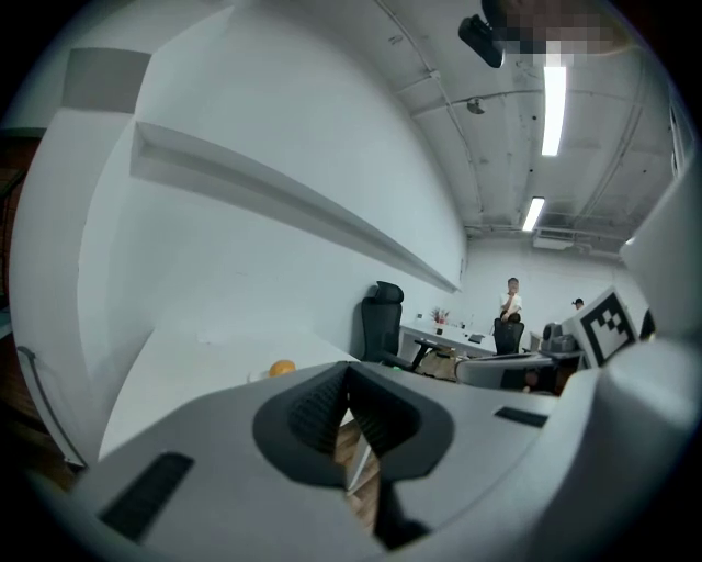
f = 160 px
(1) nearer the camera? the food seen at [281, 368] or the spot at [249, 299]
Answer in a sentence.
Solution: Of the food seen at [281, 368] and the spot at [249, 299], the shallower in depth is the food seen at [281, 368].
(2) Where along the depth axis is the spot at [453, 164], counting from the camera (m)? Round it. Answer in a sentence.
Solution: The spot at [453, 164] lies at roughly 2.0 m from the camera.
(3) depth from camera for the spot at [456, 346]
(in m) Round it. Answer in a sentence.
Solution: The distance from the camera to the spot at [456, 346] is 1.3 m.
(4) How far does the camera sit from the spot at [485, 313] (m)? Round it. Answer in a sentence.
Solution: The spot at [485, 313] sits 3.6 m from the camera.
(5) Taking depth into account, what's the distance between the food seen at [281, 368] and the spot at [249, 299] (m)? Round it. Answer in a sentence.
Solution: The food seen at [281, 368] and the spot at [249, 299] sit about 0.4 m from each other.
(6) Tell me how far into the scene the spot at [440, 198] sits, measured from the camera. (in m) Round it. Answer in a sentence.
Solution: In camera coordinates, the spot at [440, 198] has a depth of 2.0 m.
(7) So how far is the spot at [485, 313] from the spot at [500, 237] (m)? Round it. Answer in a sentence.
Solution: The vector from the spot at [485, 313] to the spot at [500, 237] has a length of 2.1 m.
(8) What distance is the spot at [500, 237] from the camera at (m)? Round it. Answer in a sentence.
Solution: The estimated depth of the spot at [500, 237] from the camera is 3.5 m.
